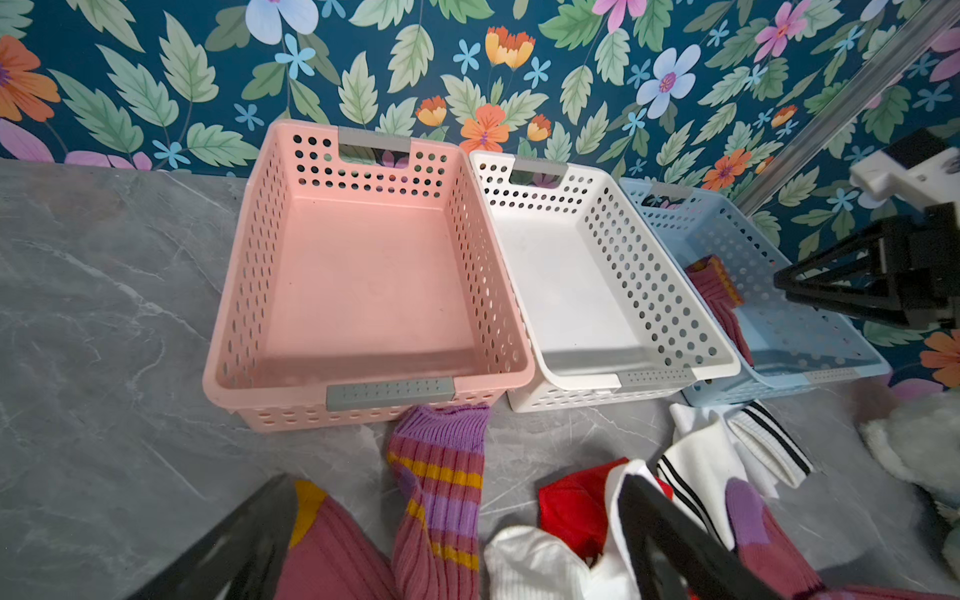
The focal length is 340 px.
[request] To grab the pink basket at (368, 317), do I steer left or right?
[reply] left
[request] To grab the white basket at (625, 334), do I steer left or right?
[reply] right
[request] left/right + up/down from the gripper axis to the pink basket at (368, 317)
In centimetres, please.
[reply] 9.4 left / 7.4 down
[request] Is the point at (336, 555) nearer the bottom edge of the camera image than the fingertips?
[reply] yes
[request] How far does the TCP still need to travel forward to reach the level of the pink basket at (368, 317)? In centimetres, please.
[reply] 22.5
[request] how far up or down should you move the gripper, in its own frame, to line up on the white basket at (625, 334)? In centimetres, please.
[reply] 13.0 down
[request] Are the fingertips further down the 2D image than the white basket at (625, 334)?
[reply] yes
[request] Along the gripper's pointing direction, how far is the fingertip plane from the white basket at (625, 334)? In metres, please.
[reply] 0.287
